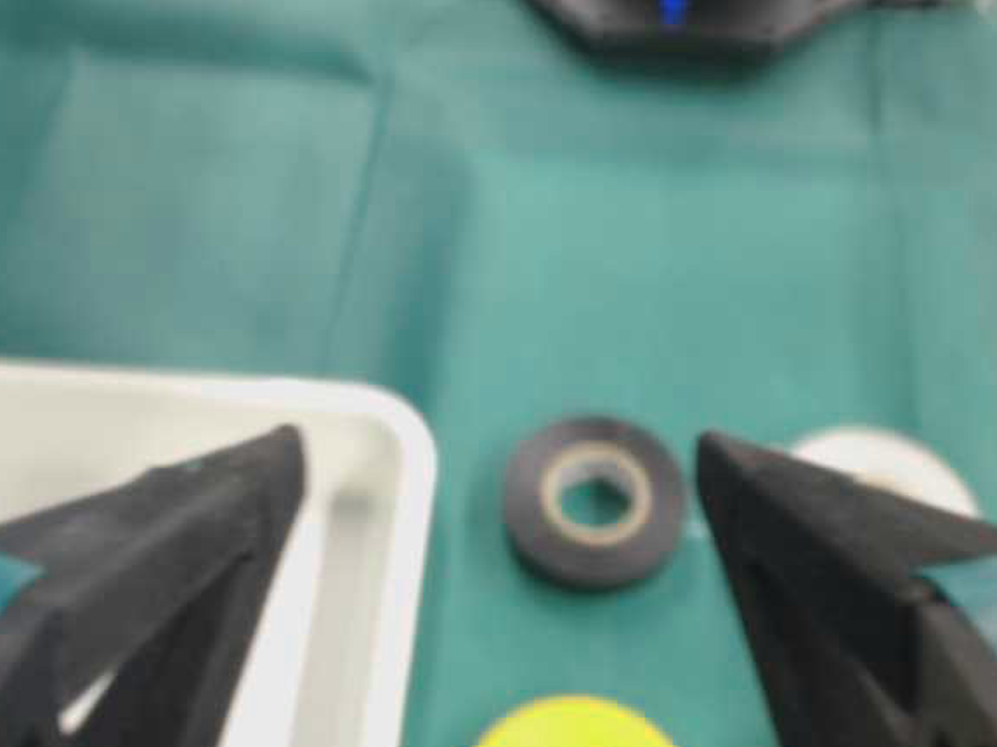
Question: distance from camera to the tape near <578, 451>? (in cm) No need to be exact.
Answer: 40

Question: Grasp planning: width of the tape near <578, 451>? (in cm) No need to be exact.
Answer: 6

